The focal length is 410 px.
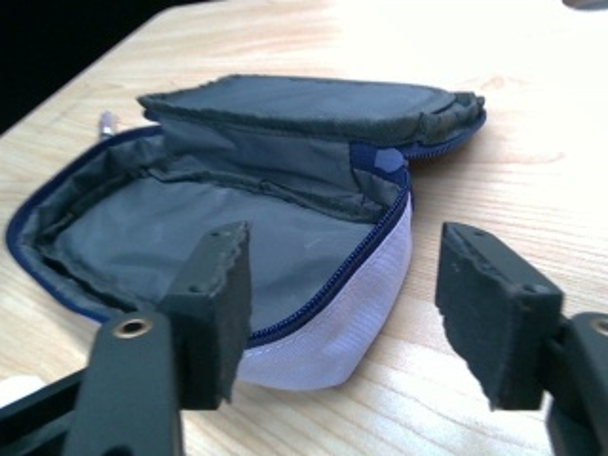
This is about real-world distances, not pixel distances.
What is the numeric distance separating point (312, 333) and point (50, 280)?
0.14 m

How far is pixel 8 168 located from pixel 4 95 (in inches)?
14.52

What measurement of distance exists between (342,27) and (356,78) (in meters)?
0.09

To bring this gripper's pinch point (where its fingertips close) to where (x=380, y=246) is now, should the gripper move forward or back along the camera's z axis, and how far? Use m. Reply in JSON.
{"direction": "forward", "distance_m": 0.037}

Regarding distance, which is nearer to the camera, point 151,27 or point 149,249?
point 149,249

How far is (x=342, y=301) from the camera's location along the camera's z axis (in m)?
0.14

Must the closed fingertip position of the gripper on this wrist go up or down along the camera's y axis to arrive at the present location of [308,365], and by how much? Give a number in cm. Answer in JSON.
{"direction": "down", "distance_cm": 4.2}

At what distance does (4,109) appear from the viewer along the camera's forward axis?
26.88 inches

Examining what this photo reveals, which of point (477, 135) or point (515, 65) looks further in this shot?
point (515, 65)

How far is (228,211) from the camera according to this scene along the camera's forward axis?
0.23 metres

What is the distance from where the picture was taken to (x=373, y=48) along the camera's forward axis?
0.32m

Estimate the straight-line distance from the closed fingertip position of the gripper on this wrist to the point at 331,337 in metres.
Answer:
0.04

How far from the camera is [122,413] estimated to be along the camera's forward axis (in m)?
0.05

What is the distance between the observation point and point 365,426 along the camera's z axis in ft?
0.47

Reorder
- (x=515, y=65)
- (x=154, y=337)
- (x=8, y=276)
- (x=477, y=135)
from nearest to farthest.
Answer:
(x=154, y=337)
(x=477, y=135)
(x=515, y=65)
(x=8, y=276)

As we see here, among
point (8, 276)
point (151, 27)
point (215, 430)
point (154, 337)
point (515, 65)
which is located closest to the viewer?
point (154, 337)

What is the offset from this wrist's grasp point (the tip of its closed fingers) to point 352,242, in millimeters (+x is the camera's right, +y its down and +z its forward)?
(11, 0, 75)

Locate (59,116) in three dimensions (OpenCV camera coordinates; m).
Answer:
(-0.269, -0.123, 0.457)

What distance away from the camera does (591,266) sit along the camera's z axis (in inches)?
6.04

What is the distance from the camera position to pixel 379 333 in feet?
0.54

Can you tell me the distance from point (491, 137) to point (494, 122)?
0.041 feet

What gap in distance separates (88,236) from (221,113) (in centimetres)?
11.1

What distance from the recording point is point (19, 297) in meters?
0.26

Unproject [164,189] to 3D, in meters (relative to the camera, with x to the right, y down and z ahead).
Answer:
(-0.090, -0.025, 0.269)

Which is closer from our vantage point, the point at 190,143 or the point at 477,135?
the point at 477,135

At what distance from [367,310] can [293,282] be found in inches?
1.79

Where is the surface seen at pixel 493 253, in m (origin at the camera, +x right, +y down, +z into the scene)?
(0.038, 0.005, 0.082)
